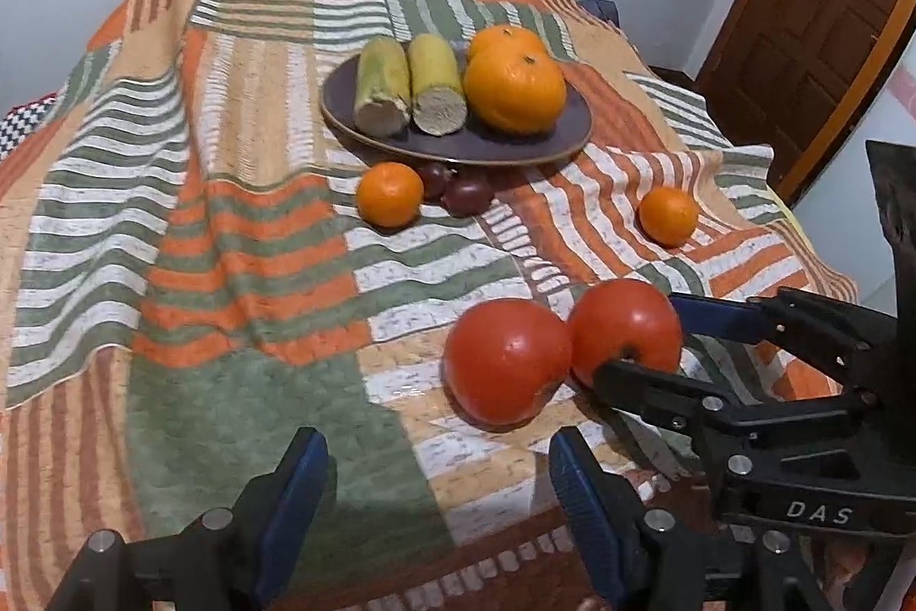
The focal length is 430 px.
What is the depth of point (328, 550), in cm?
12.4
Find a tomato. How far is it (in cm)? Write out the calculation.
Location: (506, 352)
Endpoints: (463, 410), (545, 307)
Size in the image = sqrt((545 - 463)^2 + (410 - 307)^2) = 132 px
Actual size ≈ 4.6 cm
Depth = focal length * actual size / size in the image = 430 * 4.6 / 132 = 15.0 cm
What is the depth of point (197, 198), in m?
0.216
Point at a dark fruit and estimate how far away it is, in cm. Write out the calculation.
Location: (468, 196)
Endpoints: (441, 199), (492, 189)
Size in the image = sqrt((492 - 441)^2 + (199 - 189)^2) = 52 px
Actual size ≈ 2.9 cm
Depth = focal length * actual size / size in the image = 430 * 2.9 / 52 = 24.0 cm
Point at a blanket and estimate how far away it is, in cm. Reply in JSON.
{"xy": [163, 287], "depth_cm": 17.9}
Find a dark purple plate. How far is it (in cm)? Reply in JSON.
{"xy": [475, 145], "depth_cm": 25.3}
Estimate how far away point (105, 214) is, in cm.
20.1
